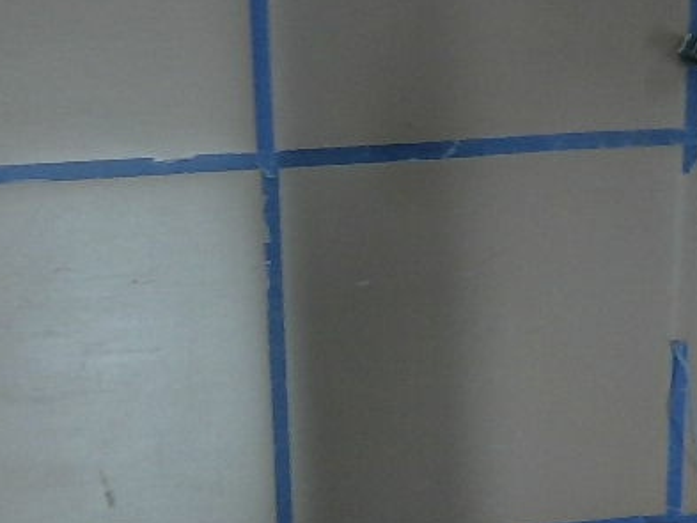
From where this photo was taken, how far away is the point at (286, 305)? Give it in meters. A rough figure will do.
0.48 meters.
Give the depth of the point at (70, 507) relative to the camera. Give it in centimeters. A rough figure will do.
49 centimeters.
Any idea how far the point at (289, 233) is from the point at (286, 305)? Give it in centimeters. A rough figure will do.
4 centimeters.
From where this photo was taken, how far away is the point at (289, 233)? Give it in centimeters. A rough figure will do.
47 centimeters.
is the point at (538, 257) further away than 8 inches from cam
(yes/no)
Yes.
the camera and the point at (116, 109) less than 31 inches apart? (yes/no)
Yes.
